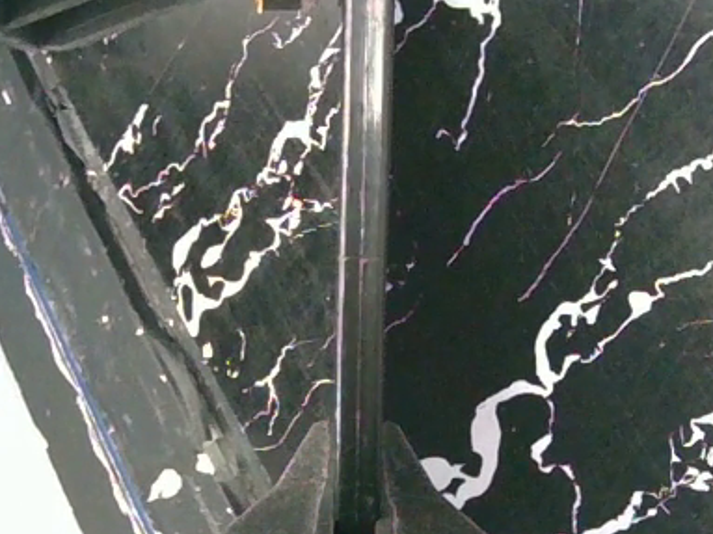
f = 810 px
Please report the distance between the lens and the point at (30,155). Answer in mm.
Looks like 449 millimetres.
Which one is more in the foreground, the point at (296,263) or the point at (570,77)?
The point at (570,77) sits closer.
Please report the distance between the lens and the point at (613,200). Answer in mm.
Looks like 240 millimetres.
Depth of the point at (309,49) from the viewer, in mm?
The depth is 313 millimetres.
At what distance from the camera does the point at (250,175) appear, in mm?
Close to 337 millimetres.
